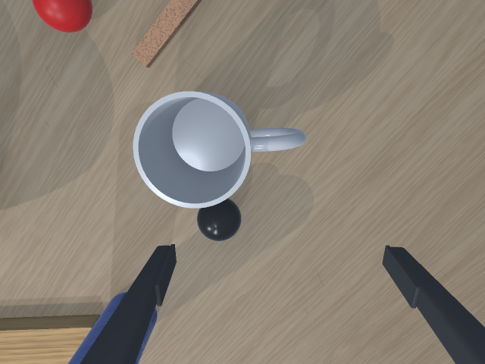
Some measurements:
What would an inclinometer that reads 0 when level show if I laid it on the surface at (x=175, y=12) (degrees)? about 0 degrees
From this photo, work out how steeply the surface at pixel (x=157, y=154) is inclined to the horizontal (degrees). about 89 degrees
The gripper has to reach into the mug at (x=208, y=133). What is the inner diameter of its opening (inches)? about 2.7 inches
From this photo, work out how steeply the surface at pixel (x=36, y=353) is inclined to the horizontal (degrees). about 0 degrees
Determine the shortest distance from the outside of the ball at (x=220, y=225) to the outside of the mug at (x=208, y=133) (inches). about 0.6 inches
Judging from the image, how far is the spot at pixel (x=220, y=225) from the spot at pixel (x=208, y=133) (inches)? about 3.2 inches
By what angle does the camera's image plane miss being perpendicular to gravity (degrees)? about 17 degrees
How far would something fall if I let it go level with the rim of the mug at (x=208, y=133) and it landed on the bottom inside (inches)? about 3.1 inches
